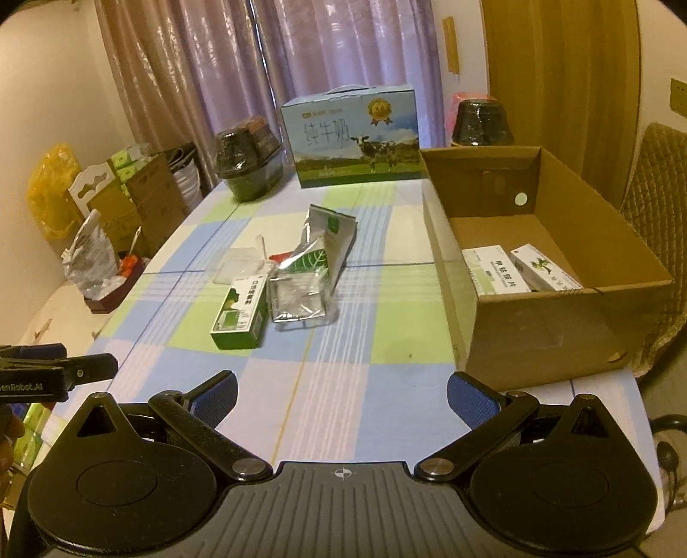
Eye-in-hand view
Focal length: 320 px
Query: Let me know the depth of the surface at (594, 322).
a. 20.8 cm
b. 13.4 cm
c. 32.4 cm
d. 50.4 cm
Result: a
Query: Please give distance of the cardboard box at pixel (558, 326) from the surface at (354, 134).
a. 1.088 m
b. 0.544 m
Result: b
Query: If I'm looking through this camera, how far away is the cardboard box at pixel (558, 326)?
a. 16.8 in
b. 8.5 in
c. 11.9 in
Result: b
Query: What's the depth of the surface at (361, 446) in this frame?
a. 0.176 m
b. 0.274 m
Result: b
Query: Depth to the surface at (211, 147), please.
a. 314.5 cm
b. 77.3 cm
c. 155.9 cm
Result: c
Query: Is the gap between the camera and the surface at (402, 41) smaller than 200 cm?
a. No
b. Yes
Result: b
